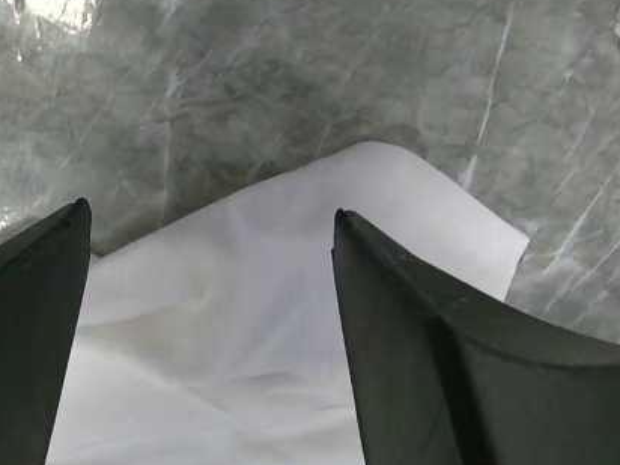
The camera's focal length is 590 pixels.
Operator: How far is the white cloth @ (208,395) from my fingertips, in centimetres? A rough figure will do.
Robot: approx. 13 centimetres
